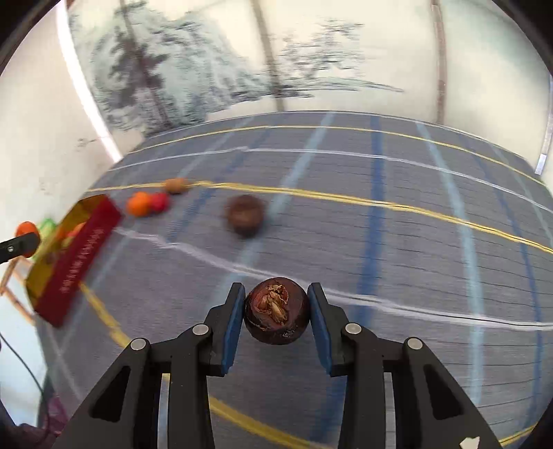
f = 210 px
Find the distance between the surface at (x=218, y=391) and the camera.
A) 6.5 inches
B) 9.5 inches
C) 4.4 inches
C
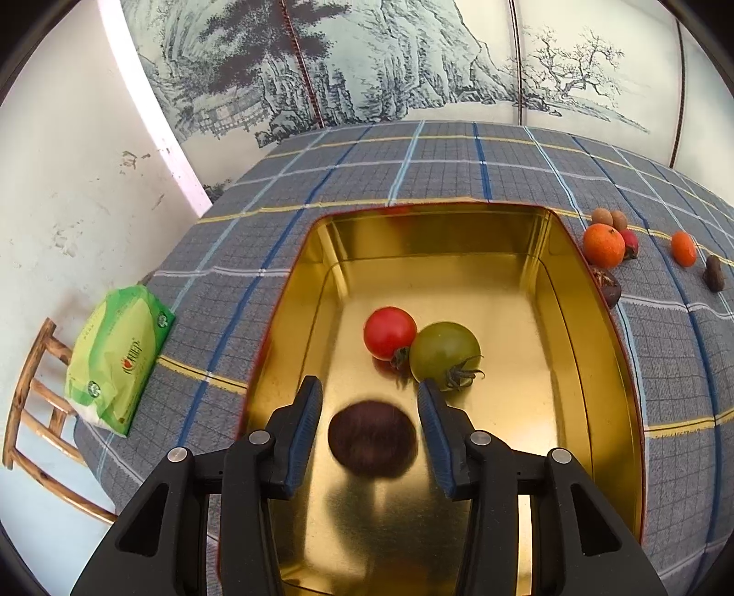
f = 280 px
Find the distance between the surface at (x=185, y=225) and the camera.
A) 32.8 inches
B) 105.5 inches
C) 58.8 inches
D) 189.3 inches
A
